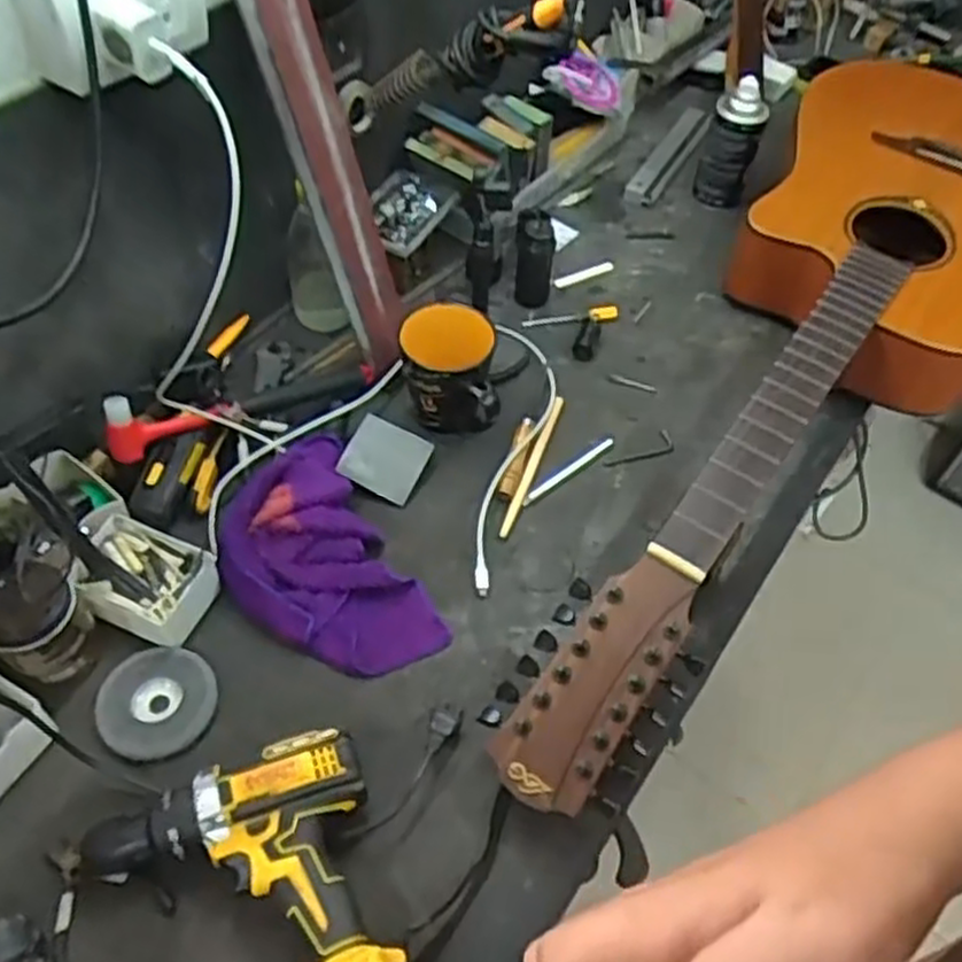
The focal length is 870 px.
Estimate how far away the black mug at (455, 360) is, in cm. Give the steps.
Edge pixels: (449, 303), (449, 433)
Physical size ≈ 12.5 cm
Size in pixels = 433 − 303 = 130 px
Depth = focal length × physical size ÷ size in pixels = 870 × 12.5 ÷ 130 = 83.7 cm
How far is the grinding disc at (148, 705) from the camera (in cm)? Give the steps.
Edge pixels: (94, 705), (217, 705)
Physical size ≈ 9.7 cm
Size in pixels = 217 − 94 = 123 px
Depth = focal length × physical size ÷ size in pixels = 870 × 9.7 ÷ 123 = 68.6 cm
